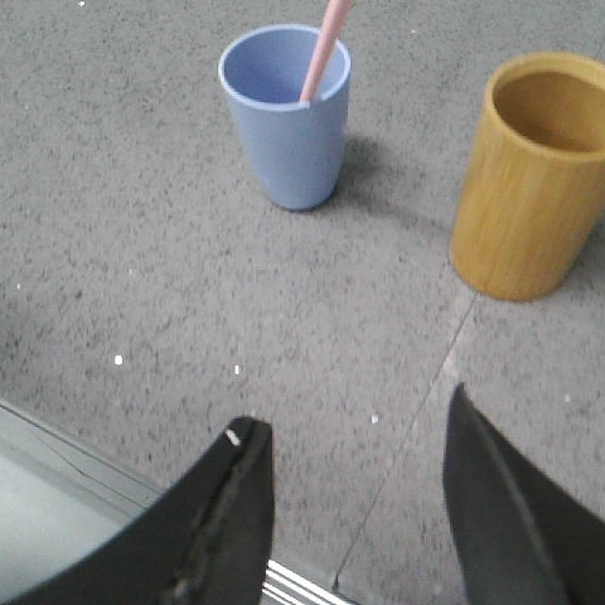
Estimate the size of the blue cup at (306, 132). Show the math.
Actual span ≈ 11.4 cm
Edges: (271, 27), (328, 196)
Span in the image = √((328 - 271)² + (196 - 27)²) = 178 px
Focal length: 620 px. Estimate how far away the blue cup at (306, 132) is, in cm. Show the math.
Distance from the camera = focal length × actual span / span in the image = 620 × 11.4 / 178 = 39.7 cm
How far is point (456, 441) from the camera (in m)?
0.10
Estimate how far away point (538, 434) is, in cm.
35.2
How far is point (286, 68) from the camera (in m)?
0.41
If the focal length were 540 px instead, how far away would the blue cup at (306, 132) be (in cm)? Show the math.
Distance from the camera = focal length × actual span / span in the image = 540 × 11.4 / 178 = 34.6 cm
